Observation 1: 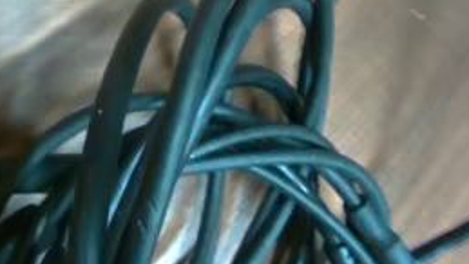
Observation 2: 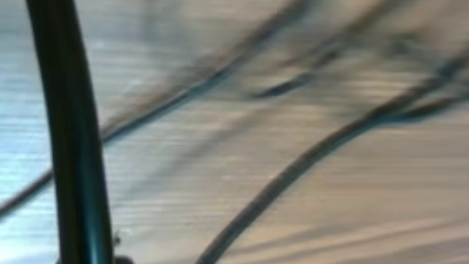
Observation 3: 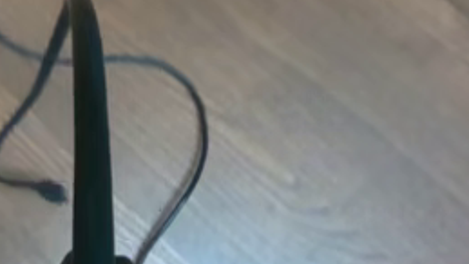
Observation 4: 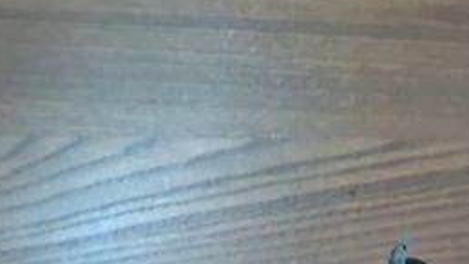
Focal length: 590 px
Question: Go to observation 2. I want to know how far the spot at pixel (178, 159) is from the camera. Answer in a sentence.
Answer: I'd say 22.9 centimetres.

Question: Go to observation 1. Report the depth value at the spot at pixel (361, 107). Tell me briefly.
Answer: Approximately 18.8 centimetres.

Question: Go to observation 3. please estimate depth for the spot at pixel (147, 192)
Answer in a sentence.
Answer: The camera is 51.3 centimetres from the spot at pixel (147, 192).

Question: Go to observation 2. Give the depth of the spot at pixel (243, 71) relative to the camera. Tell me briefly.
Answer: Maybe 22.0 centimetres.

